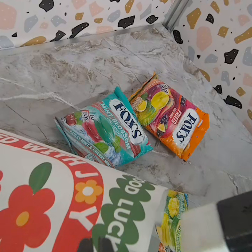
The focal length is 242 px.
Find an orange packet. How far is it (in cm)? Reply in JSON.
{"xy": [173, 117], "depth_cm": 49.5}
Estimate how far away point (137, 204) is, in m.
0.163
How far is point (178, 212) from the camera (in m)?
0.405
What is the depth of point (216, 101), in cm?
61.2
